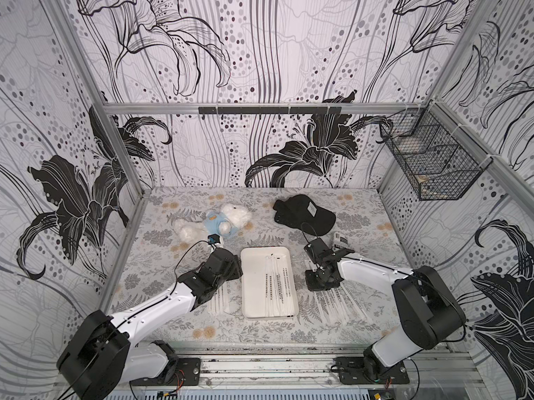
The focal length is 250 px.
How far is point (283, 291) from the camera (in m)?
0.910
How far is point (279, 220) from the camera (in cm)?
111.2
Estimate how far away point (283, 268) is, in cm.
96.7
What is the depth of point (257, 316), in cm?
85.2
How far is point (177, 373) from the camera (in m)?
0.747
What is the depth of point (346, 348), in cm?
81.9
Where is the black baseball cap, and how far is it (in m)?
(300, 212), 1.074 m
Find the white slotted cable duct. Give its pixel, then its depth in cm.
(326, 399), 71.2 cm
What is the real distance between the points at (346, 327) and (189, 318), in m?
0.521
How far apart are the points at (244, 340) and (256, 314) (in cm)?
8.5
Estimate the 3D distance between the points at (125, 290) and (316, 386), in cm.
70.8
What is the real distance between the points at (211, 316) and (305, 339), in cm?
31.7
